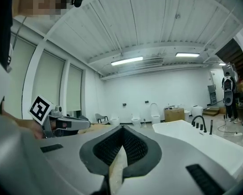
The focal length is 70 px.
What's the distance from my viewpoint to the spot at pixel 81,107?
Approximately 2.51 m.
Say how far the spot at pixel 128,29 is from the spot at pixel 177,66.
Close to 2.89 m.
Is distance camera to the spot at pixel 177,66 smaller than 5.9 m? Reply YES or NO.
YES
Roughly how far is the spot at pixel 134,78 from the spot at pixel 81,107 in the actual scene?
Looks like 2.99 m.
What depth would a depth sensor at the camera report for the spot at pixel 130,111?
3.54 m or so.
